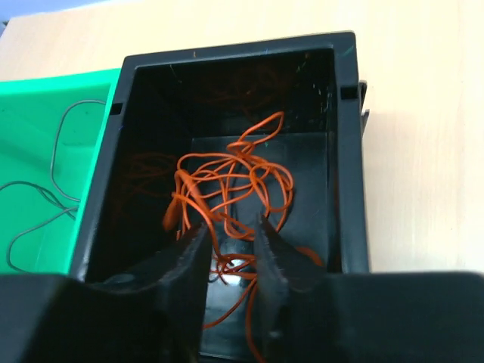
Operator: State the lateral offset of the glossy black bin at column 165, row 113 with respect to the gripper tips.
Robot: Maybe 4.2cm to the left.
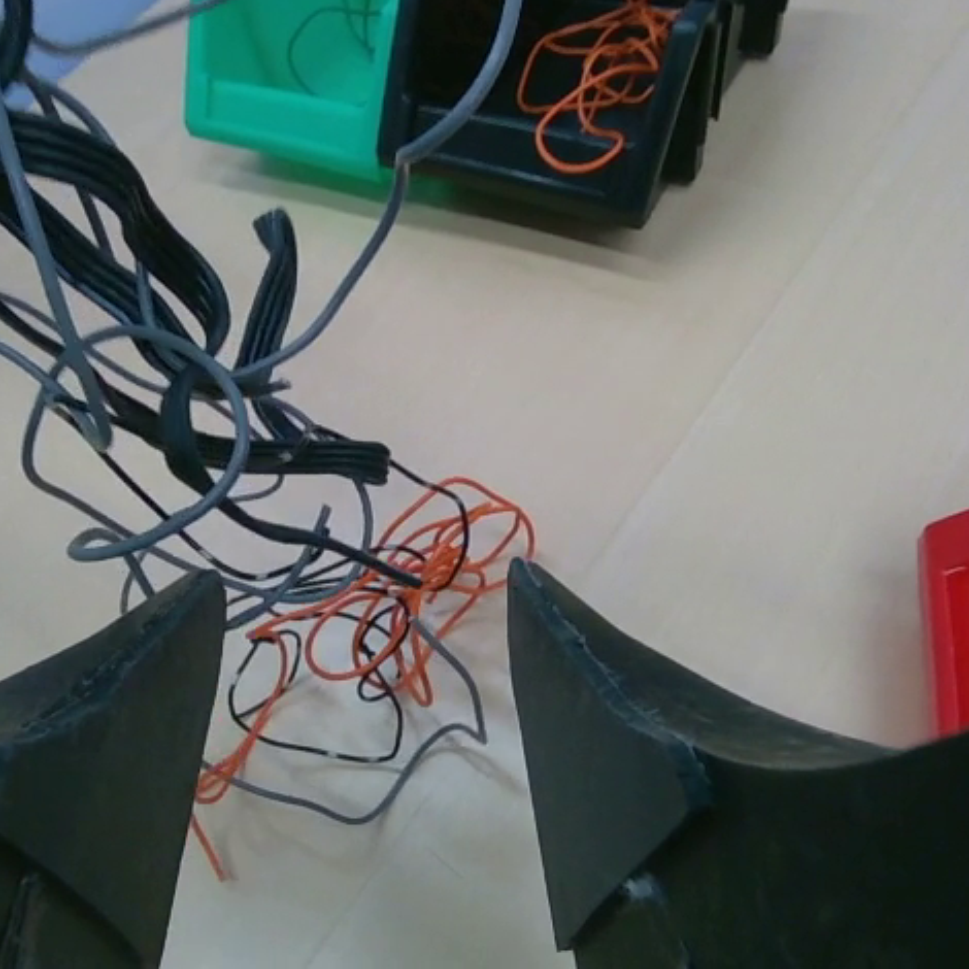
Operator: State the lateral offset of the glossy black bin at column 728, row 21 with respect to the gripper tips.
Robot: Maybe 12.5cm to the right.
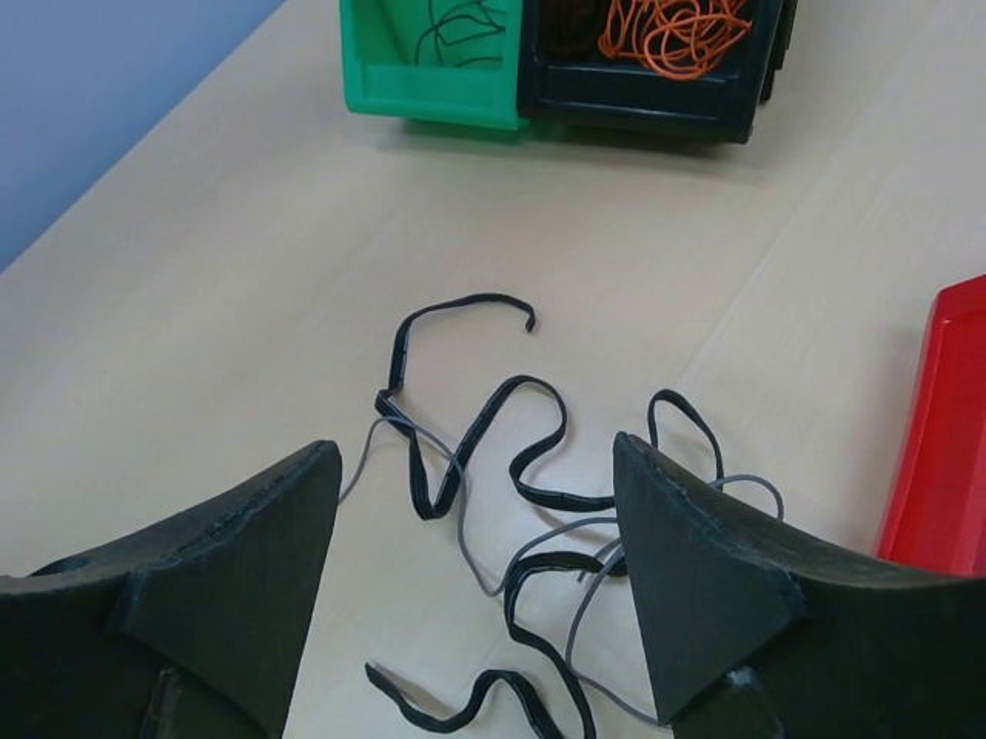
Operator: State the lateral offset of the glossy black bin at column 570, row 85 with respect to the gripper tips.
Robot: Maybe 4.4cm to the right.
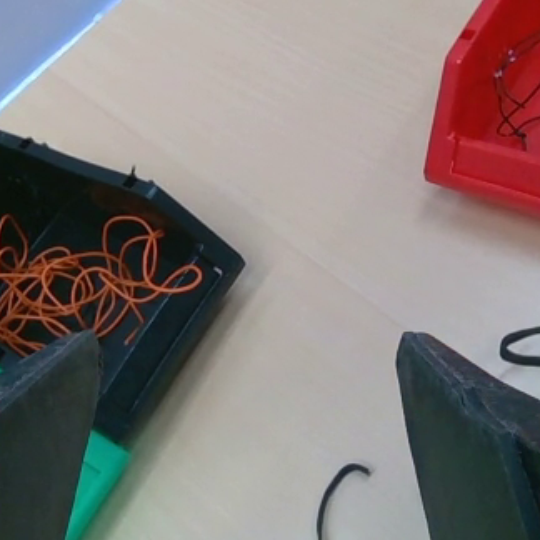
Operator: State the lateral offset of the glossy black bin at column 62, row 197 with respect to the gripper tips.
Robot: Maybe 13.0cm to the left.
